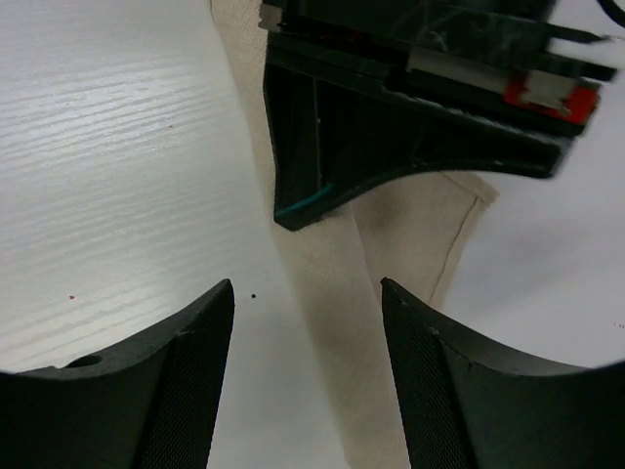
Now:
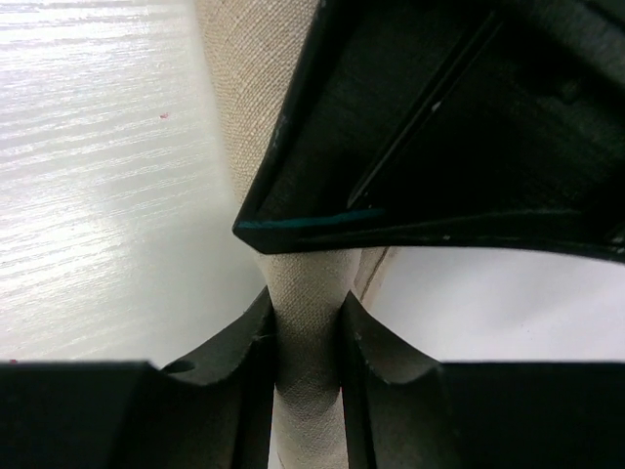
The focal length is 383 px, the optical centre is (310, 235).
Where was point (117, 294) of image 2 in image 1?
[140, 250]
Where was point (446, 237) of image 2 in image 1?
moved
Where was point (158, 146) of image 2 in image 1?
[167, 145]
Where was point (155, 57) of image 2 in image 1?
[164, 89]
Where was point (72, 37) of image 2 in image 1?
[114, 81]
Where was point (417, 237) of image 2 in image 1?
moved
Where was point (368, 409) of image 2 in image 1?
on the gripper
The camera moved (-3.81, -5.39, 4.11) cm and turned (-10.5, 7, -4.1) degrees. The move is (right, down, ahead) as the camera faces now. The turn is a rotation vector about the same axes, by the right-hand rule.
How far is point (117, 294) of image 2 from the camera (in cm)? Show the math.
Match in image 1: (140, 250)
Lens distortion: small
Corrected for the turn = (140, 250) rotated by (10.5, -7, 4.1) degrees = (80, 163)
Parallax in y = 163 − 294 = -131 px
Pixels from centre = 163 − 235 = -72 px
Depth = (focal length × move down − pixels from centre × move ahead) / parallax = (383 × (-5.39) − (-72) × 4.11) / (-131) = (-2064.37 − (-295.92)) / (-131) = -1768.45 / (-131) = 13.5 cm
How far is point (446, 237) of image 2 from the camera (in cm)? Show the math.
Match in image 1: it moved, so can't triangulate
Depth ≈ 8.1 cm
